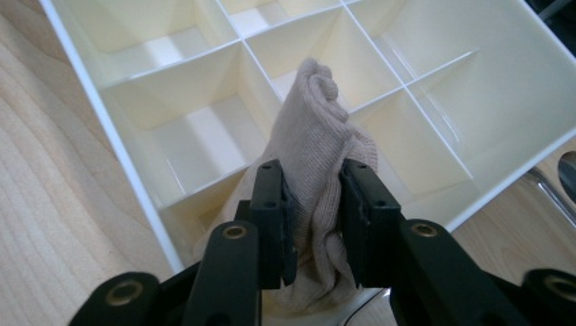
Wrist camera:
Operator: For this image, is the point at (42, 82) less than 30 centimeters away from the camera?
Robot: yes
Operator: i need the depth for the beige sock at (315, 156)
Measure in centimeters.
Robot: 9.0 centimeters
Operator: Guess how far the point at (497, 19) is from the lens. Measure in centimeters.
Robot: 15.9 centimeters
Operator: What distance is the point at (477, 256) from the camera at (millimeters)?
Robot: 184 millimeters
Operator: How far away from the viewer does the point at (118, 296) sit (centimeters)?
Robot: 5.3 centimeters
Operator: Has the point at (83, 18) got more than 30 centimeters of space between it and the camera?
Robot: no
